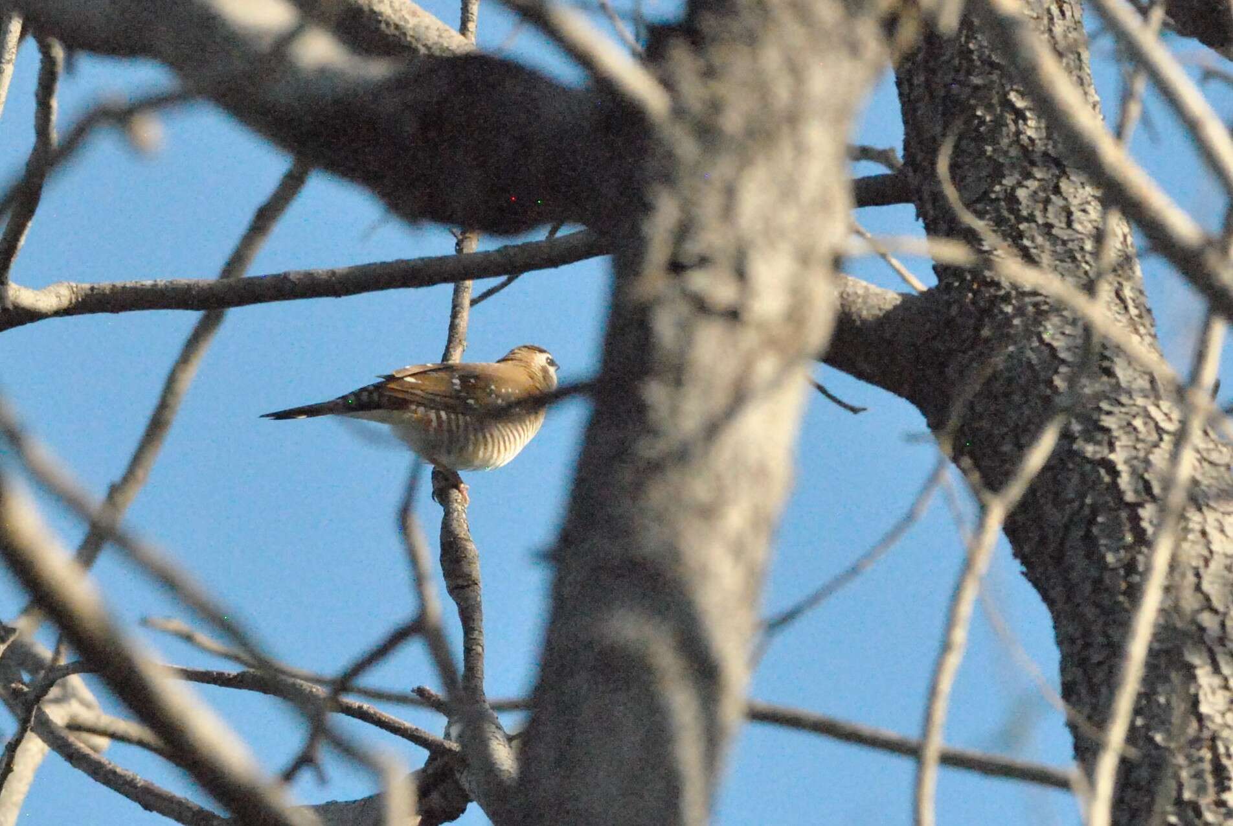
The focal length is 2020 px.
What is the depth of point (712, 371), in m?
0.242
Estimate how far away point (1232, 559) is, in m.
0.305
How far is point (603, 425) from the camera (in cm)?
24.4
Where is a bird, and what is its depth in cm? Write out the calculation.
Position in the image: (454, 408)
Edge pixels: (261, 416), (545, 401)
Apparent size = √((545 − 261)² + (416 − 401)²) = 284 px
True size ≈ 7.4 cm
Distance from the camera = focal length × true size ÷ apparent size = 2020 × 7.4 ÷ 284 = 52.6 cm
